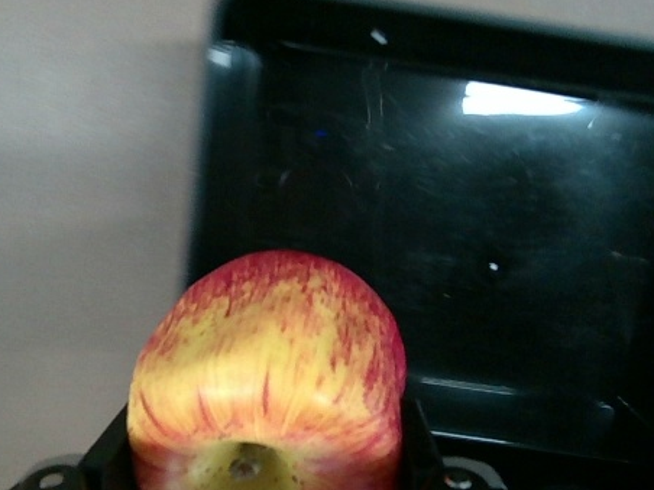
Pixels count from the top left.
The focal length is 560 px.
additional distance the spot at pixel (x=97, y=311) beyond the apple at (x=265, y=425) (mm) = 227
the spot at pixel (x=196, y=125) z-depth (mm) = 314
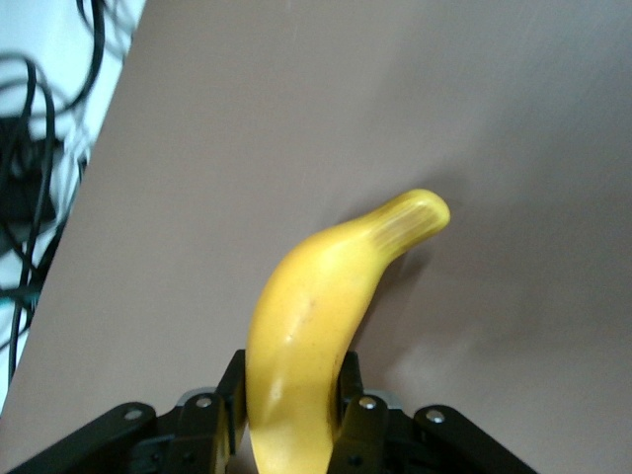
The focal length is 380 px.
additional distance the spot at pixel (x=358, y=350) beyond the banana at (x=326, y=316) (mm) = 46
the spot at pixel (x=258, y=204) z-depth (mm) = 191
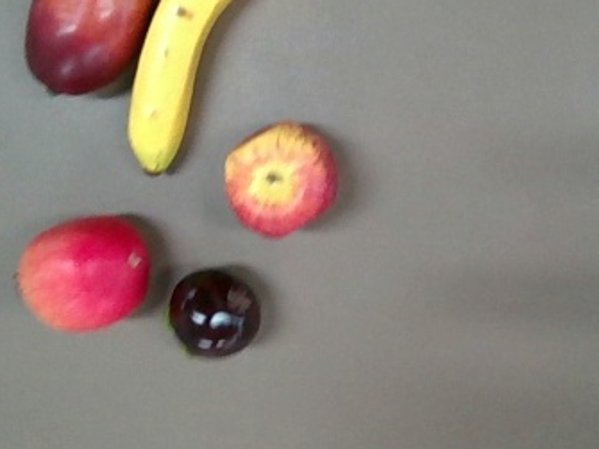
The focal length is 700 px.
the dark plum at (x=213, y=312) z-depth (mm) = 458
